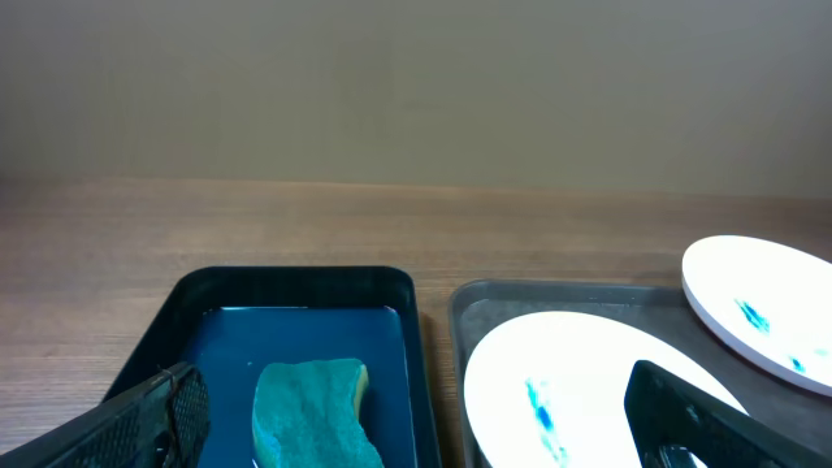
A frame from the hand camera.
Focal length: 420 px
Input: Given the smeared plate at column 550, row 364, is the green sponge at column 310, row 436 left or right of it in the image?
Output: left
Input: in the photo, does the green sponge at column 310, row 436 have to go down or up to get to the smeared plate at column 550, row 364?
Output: up
